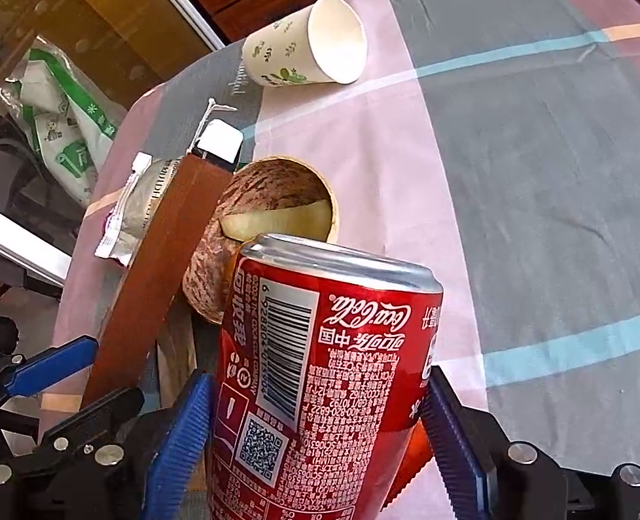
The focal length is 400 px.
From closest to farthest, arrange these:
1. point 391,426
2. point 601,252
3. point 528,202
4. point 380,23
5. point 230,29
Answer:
point 391,426 < point 601,252 < point 528,202 < point 380,23 < point 230,29

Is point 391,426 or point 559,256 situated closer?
point 391,426

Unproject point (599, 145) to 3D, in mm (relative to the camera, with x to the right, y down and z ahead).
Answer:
(156, -66, 179)

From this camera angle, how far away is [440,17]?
285 mm

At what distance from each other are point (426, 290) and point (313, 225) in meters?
0.128

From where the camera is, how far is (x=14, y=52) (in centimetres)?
68.6

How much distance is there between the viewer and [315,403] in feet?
0.272

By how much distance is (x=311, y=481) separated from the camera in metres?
0.085

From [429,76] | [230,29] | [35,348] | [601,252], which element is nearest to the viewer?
[601,252]

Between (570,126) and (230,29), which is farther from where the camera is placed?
(230,29)

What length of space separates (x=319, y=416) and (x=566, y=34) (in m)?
0.307

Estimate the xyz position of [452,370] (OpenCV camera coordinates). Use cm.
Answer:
(5.9, 4.9, 16.6)

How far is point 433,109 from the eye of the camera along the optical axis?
0.240 m

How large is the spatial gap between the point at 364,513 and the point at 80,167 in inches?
42.86

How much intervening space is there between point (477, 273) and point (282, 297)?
12.8cm

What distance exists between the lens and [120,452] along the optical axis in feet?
0.229

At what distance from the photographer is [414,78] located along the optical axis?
0.261m

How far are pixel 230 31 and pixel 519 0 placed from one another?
1.102 meters

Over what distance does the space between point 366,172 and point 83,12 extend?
0.865 m

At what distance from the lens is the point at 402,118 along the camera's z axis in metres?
0.247

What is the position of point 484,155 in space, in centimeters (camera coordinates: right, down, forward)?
(9.3, -6.0, 20.9)

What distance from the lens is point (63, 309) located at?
1.083ft

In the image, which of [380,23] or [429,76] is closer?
[429,76]
